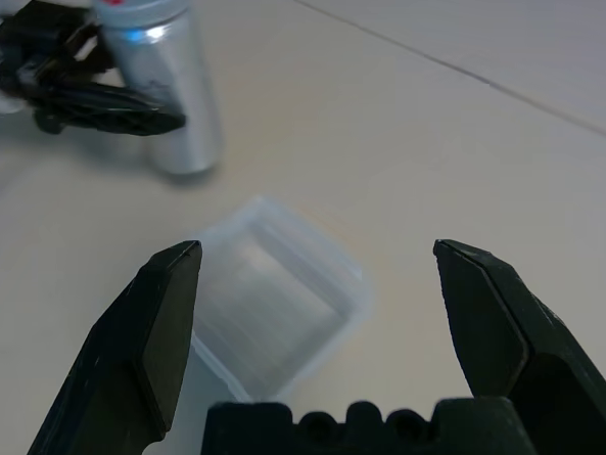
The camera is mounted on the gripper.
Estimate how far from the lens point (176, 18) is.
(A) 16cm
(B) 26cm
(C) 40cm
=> (B)
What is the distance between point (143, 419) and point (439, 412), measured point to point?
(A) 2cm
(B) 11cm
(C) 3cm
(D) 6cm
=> (D)
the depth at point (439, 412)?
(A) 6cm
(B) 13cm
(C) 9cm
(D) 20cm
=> (A)
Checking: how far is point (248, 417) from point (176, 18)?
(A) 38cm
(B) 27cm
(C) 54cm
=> (B)
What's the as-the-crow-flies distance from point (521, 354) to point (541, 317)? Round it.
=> 1cm
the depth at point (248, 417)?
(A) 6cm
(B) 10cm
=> (A)
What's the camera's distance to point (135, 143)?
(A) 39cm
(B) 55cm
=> (A)
